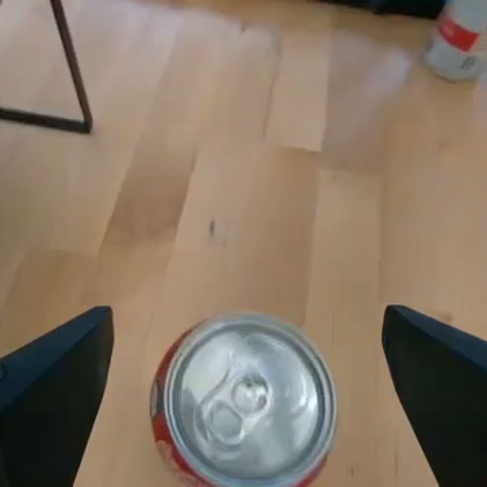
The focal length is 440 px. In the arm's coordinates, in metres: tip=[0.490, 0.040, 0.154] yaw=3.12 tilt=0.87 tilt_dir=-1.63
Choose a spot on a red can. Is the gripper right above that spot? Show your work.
Red can: at (241, 398)
Where the gripper would land: (229, 363)
Gap right in the image ≈ 0.003 m
Gap up in the image ≈ -0.011 m
Image right, in the arm's axes = (cos(yaw), sin(yaw)) = (cos(3.12), sin(3.12)) = (-1.000, 0.022)
Image up, in the arm's axes = (-sin(yaw), cos(yaw)) = (-0.022, -1.000)
Move = gap right × image right + gap up × image up = 0.003 × (-1.000, 0.022) + (-0.011) × (-0.022, -1.000) = (-0.003, 0.011) m
Goal = tip + move = (0.490, 0.040) + (-0.003, 0.011) = (0.487, 0.051) m
Length of the move = √((-0.003)² + 0.011²) = 0.011 m
Lined up (within 0.02 m)? 0.011 < 0.02, so yes
